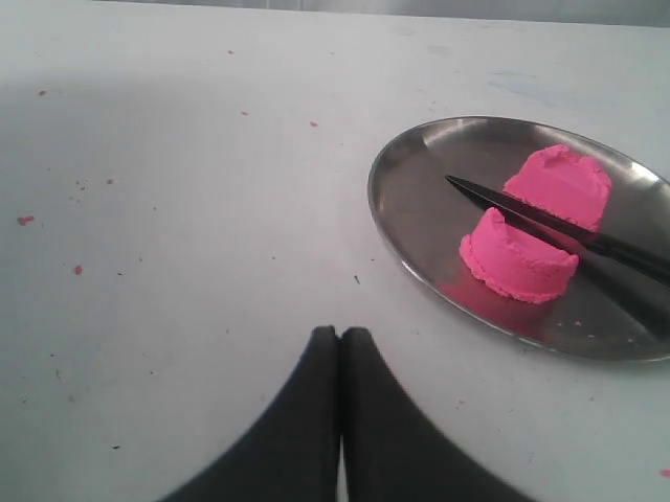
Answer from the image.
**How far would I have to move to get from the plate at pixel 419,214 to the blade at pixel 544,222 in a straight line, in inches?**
Best guess: 3.3 in.

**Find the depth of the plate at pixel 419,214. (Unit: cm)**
Close to 37.5 cm.

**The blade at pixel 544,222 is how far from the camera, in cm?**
It's about 34.6 cm away.

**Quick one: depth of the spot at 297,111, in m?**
The depth is 0.484 m.

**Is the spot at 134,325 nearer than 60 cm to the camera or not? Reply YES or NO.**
YES

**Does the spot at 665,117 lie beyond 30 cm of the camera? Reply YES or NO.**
YES

